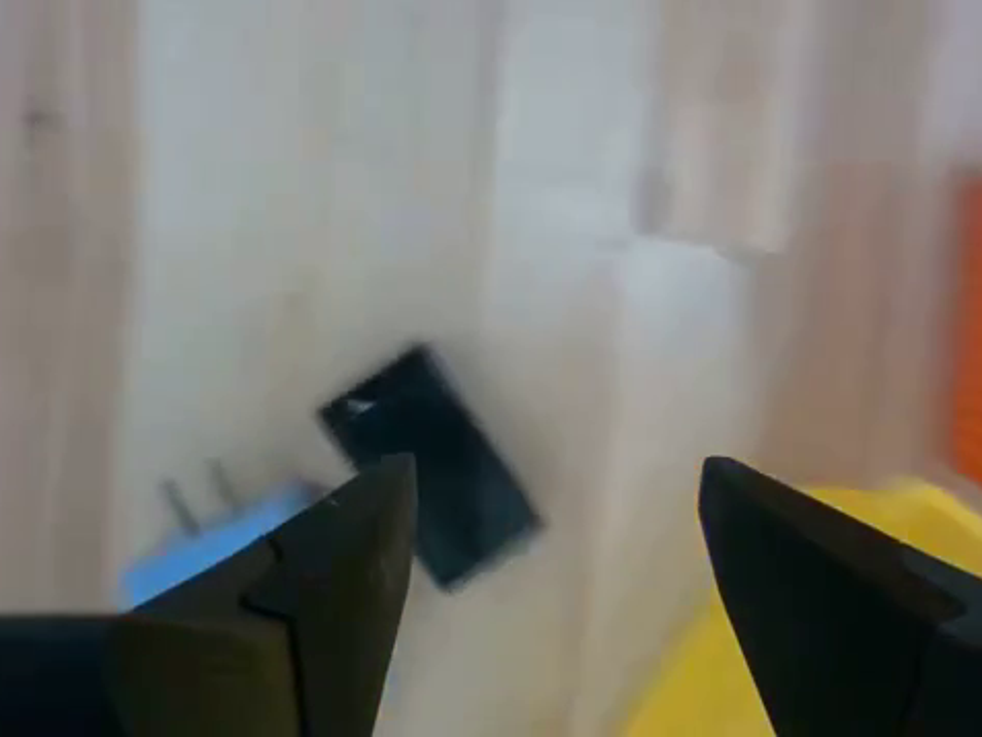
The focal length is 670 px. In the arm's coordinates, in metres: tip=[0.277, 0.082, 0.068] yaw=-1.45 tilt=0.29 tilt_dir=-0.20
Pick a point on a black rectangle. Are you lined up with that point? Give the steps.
Black rectangle: pixel (435, 476)
Going straight down, the gripper lands at: (506, 407)
Gap right in the picture ~ -0.020 m
Gap up in the picture ~ -0.016 m
Picture right, in the arm's axes = (cos(yaw), sin(yaw)) = (cos(-1.45), sin(-1.45)) = (0.121, -0.993)
Picture up, in the arm's axes = (-sin(yaw), cos(yaw)) = (0.993, 0.121)
Move = gap right * picture right + gap up * picture up = -0.020 * (0.121, -0.993) + (-0.016) * (0.993, 0.121) = (-0.018, 0.018) m
New position = tip + move = (0.277, 0.082) + (-0.018, 0.018) = (0.259, 0.100) m
Distance to move = sqrt((-0.018)**2 + 0.018**2) = 0.025 m
Lined up (within 0.02 m)? 0.025 >= 0.02, so no
